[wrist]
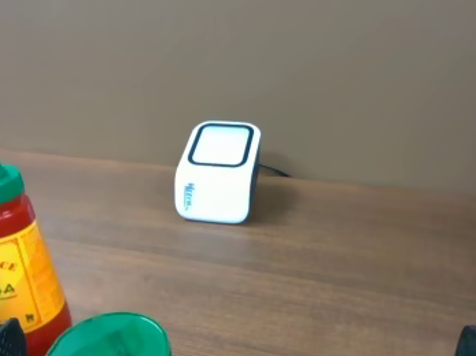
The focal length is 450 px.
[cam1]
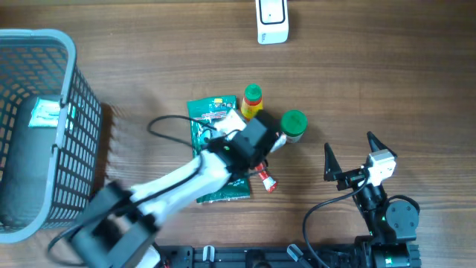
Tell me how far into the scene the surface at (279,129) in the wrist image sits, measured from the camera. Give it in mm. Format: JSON {"answer_mm": 623}
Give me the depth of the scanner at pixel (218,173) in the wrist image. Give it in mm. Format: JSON {"answer_mm": 513}
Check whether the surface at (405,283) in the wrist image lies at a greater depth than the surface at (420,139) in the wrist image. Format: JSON {"answer": false}
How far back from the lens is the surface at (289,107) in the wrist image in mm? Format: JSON {"answer_mm": 606}
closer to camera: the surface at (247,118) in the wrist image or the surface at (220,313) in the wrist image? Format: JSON {"answer": "surface at (220,313) in the wrist image"}
